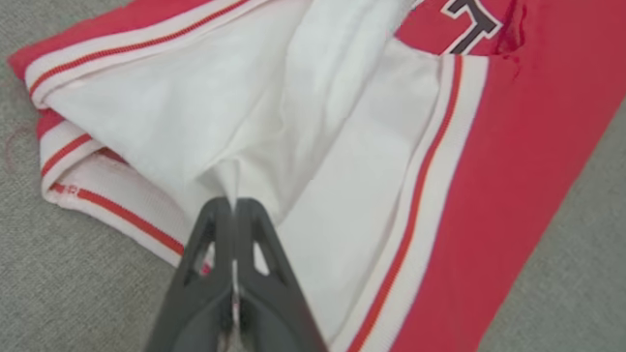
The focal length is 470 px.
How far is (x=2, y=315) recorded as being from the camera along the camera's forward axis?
15.0 cm

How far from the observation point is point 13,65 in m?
0.177

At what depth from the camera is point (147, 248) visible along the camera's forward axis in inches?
6.75

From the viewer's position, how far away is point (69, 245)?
0.165 m

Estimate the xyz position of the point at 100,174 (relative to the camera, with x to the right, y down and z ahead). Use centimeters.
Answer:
(-8.1, -0.1, 17.2)

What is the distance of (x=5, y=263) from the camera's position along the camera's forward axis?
0.156m

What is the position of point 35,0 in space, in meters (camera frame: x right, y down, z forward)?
(-0.124, -0.079, 0.196)

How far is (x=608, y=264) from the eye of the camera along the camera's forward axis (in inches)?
9.82

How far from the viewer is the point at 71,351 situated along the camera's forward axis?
15.4 centimetres

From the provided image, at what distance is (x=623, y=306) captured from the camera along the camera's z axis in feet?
0.805
